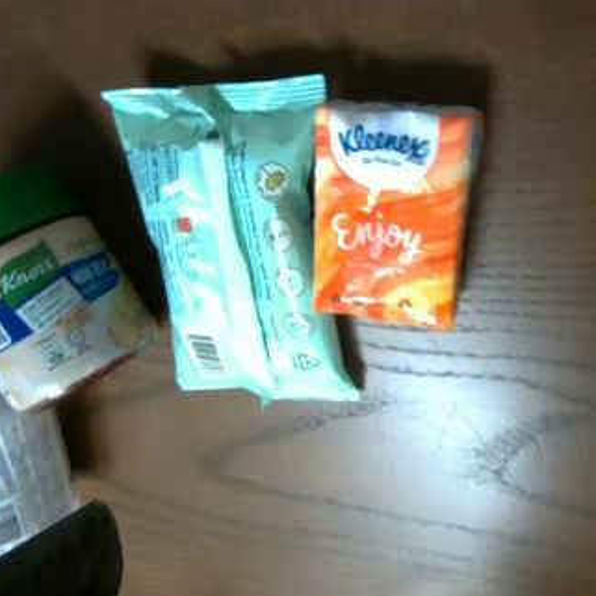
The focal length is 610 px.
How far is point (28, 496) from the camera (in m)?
0.280
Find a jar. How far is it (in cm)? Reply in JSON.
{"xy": [2, 247], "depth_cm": 21.6}
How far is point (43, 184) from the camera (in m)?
0.230
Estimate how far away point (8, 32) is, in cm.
24.5
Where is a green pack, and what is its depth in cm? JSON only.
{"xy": [216, 140], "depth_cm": 20.8}
